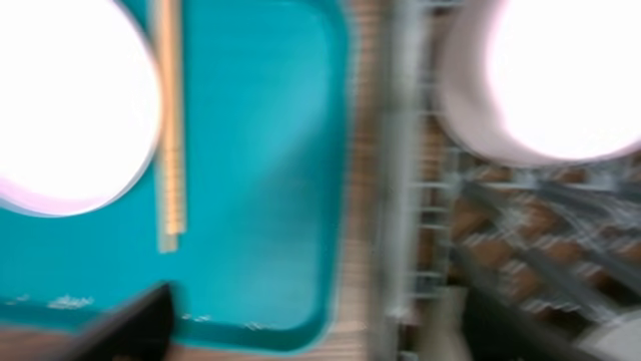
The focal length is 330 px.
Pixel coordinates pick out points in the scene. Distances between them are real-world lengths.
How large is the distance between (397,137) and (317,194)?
0.11m

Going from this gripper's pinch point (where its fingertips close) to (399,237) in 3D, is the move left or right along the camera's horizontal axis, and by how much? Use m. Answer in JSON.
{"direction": "right", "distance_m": 0.043}

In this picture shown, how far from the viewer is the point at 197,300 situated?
0.940 ft

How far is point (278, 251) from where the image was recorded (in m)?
0.27

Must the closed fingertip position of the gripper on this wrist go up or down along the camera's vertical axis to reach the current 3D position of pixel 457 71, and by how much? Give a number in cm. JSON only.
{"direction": "up", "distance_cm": 8.8}

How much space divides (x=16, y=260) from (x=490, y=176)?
16.03 inches

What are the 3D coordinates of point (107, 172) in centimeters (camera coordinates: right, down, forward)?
(-17.3, -0.5, 26.6)

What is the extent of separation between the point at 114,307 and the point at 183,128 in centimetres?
17.8

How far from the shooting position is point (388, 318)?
17.9 cm

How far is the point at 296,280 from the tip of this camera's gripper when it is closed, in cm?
19.1

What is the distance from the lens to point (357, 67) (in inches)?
9.47

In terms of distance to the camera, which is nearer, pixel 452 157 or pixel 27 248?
pixel 452 157

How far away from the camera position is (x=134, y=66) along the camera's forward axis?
246 mm

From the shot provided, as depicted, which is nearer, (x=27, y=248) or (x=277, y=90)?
(x=277, y=90)

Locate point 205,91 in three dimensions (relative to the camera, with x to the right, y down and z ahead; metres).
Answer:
(-0.087, -0.068, 0.251)

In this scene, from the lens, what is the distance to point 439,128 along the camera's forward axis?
23.8 cm

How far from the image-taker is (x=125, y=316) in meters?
0.07

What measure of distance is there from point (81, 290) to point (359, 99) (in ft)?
0.97

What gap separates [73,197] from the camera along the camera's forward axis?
27.1cm

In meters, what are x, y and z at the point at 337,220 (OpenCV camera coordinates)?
(0.016, 0.033, 0.265)

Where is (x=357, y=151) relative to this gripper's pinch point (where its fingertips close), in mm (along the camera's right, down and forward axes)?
(31, -56, 157)

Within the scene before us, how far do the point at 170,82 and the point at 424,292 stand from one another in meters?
0.26

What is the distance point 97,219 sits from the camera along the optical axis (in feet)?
0.91

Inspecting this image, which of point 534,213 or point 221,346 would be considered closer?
point 534,213

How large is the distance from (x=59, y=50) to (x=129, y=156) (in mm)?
96
